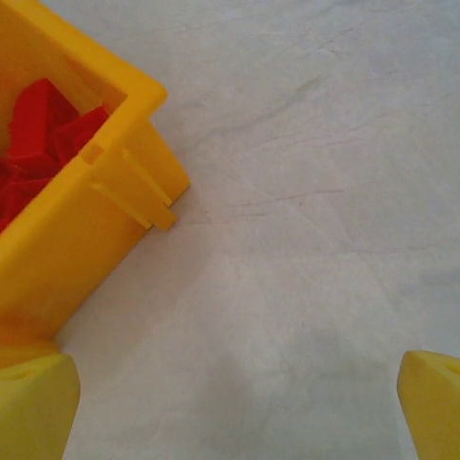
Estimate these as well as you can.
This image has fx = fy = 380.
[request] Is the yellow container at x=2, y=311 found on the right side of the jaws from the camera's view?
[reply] No.
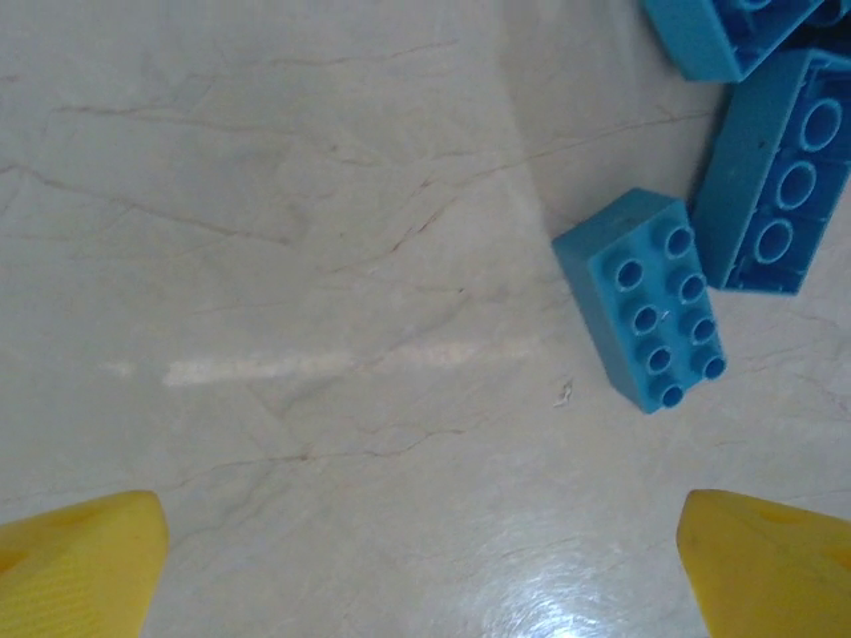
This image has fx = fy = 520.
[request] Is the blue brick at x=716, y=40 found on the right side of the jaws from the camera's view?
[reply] Yes.
